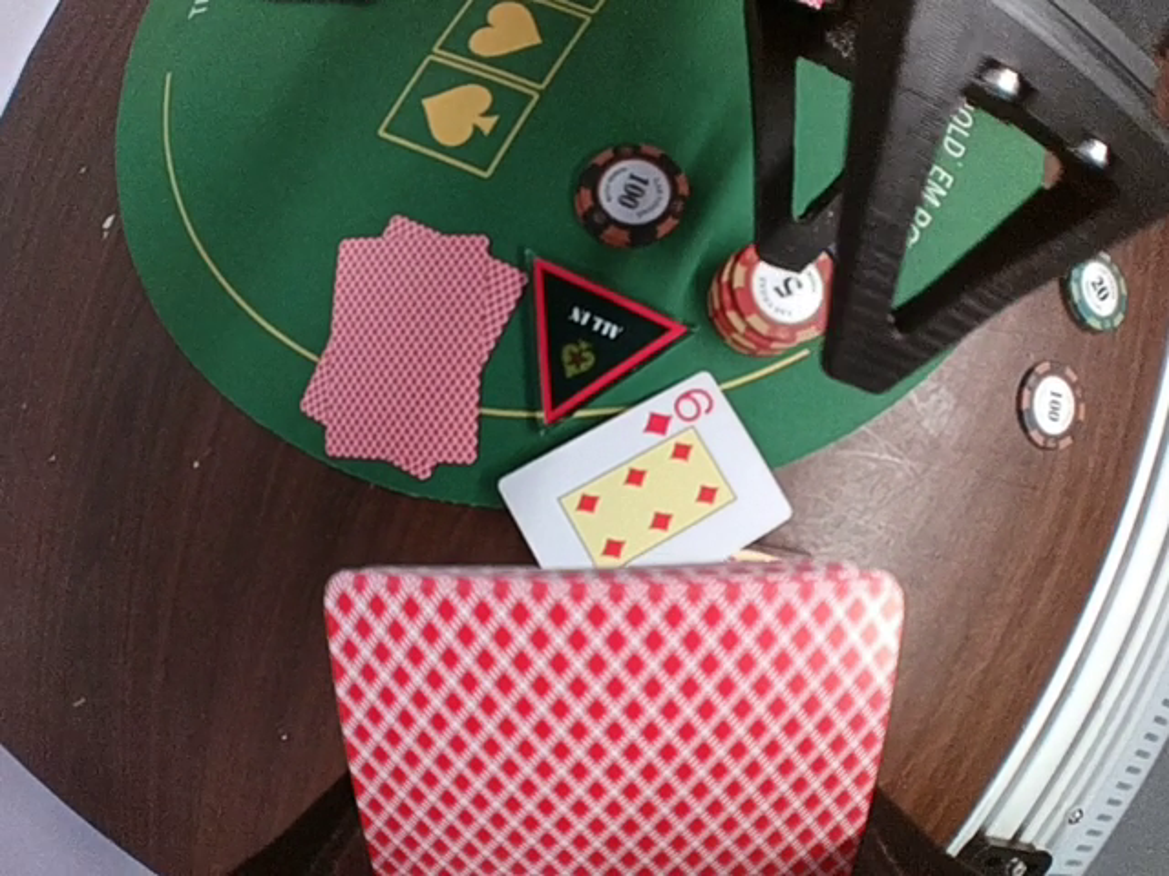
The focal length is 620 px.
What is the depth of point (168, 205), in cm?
22.6
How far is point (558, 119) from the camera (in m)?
0.22
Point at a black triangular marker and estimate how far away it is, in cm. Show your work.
Pixel: (594, 333)
Endpoints: (538, 342), (683, 334)
Size in pixels = sqrt((683 - 538)^2 + (342 - 334)^2) = 145 px
Actual size: about 5.2 cm
Distance = focal length * actual size / size in pixels = 620 * 5.2 / 145 = 22.2 cm
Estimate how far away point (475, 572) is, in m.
0.06
